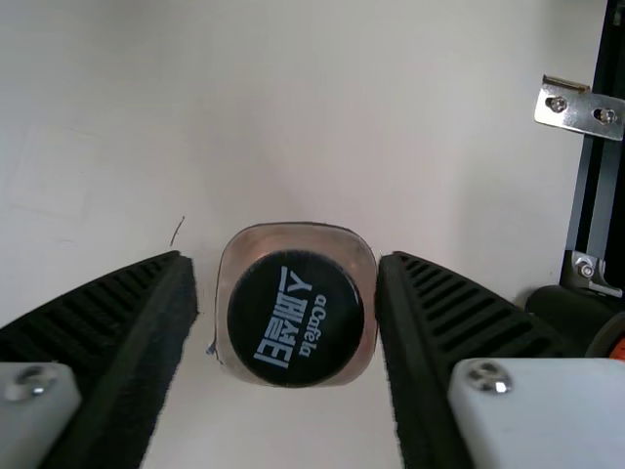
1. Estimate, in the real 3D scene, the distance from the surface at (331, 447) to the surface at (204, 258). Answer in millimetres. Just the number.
157
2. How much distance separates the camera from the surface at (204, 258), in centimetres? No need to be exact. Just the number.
27
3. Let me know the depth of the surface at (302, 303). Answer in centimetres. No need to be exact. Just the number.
11
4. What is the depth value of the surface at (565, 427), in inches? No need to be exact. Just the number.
2
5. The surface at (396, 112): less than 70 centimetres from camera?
yes
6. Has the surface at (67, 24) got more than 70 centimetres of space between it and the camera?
no
